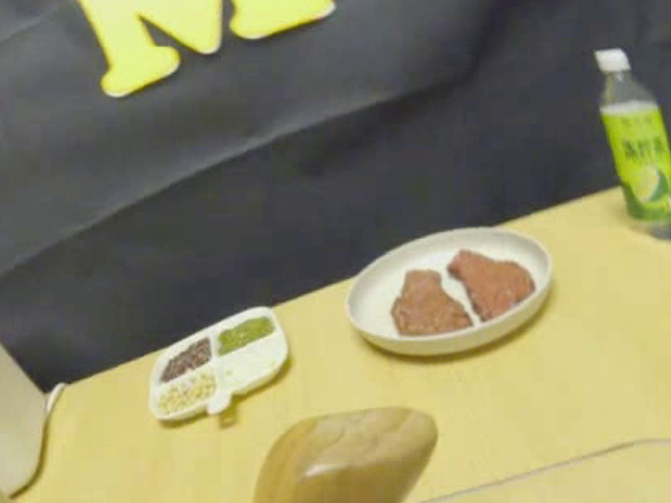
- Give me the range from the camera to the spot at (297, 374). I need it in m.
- It's about 0.474 m away.
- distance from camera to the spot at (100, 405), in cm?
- The spot at (100, 405) sits about 55.1 cm away.
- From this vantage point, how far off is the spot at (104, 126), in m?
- About 0.658 m.
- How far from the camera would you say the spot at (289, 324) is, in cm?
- Around 57.6 cm.
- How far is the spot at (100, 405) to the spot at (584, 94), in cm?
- My estimate is 85.0 cm.
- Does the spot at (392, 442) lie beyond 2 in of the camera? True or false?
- True.
